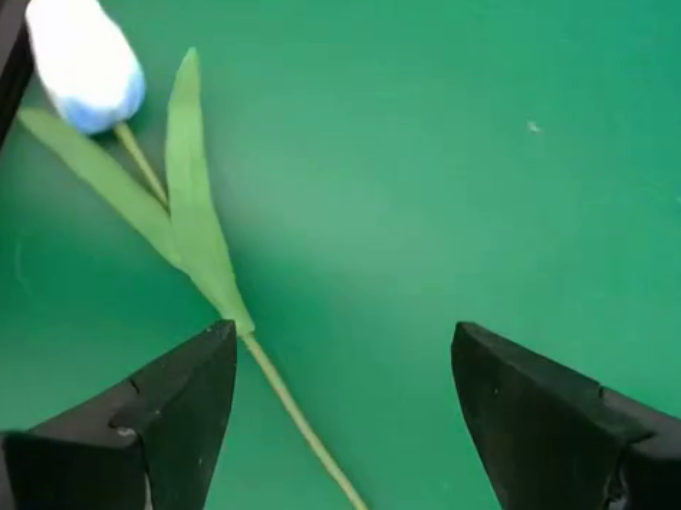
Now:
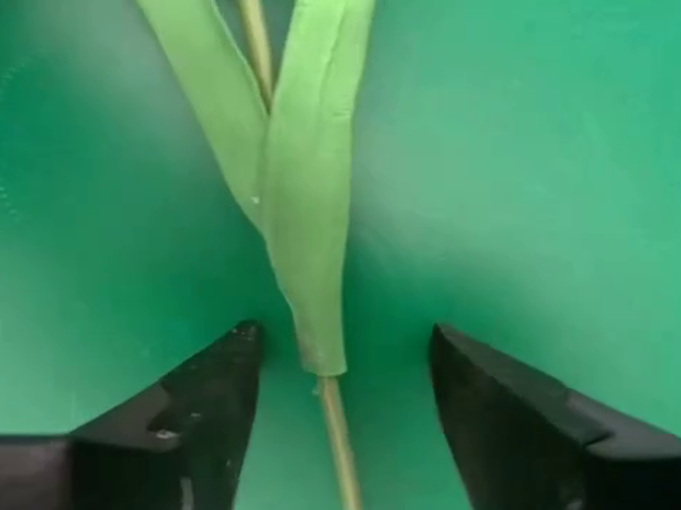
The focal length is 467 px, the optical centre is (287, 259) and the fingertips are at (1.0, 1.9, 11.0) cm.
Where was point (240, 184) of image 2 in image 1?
[168, 250]
